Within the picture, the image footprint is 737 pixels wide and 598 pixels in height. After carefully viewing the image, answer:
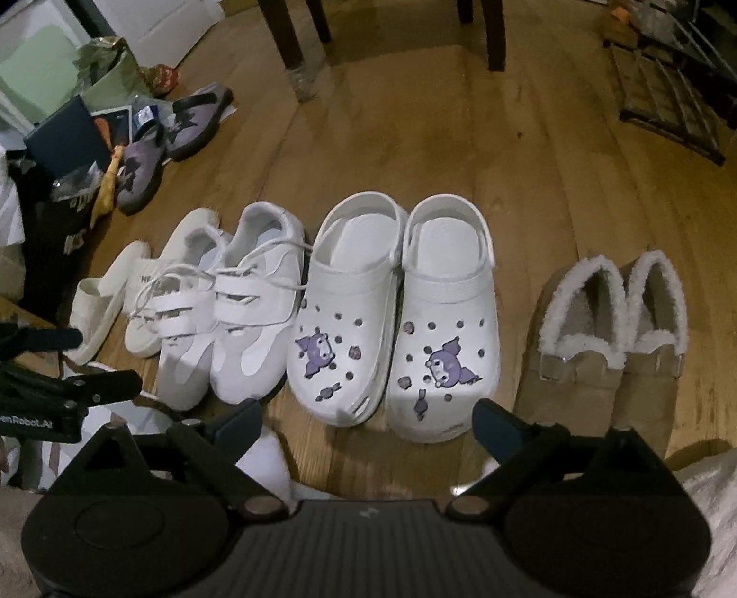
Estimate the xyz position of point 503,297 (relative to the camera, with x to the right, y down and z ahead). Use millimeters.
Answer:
(154, -3, 381)

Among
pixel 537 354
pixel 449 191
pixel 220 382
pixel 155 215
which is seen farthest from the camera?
pixel 155 215

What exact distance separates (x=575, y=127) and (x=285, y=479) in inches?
26.75

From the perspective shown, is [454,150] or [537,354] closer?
[537,354]

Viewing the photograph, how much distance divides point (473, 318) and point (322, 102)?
575mm

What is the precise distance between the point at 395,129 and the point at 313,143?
147 mm

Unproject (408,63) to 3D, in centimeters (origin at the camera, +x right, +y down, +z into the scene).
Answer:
(9.1, -53.2, 66.2)

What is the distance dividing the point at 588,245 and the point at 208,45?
163.8cm

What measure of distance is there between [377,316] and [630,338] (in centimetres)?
24.7

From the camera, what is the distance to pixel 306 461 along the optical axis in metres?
0.350

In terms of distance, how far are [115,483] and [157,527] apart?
18 mm

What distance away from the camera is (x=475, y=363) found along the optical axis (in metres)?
0.303

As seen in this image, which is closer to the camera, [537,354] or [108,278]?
[537,354]

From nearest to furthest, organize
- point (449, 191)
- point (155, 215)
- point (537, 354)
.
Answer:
point (537, 354) → point (449, 191) → point (155, 215)

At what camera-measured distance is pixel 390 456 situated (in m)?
0.334

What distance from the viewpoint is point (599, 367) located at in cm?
25.5

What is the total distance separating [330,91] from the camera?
0.662 m

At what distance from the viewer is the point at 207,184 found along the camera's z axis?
0.608 meters

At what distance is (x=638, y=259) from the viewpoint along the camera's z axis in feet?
0.911

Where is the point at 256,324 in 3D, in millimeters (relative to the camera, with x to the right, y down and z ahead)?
(-123, 27, 374)

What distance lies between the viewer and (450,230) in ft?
1.181

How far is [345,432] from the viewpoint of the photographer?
355mm
